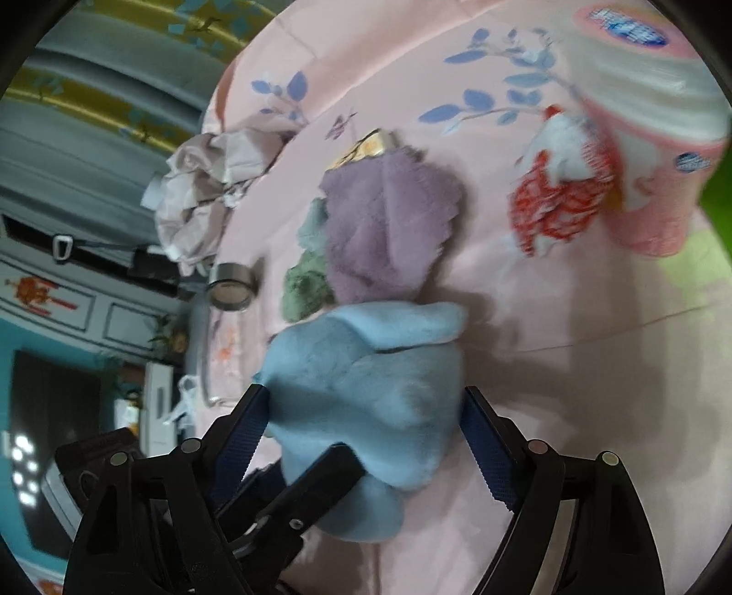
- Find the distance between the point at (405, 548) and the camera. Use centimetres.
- around 12.3cm
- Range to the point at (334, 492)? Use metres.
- around 0.095m
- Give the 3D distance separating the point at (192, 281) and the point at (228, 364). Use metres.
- around 1.119m
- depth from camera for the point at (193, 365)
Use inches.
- around 68.0in
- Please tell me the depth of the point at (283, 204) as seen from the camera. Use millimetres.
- around 351mm
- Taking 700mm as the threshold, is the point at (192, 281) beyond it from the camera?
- yes
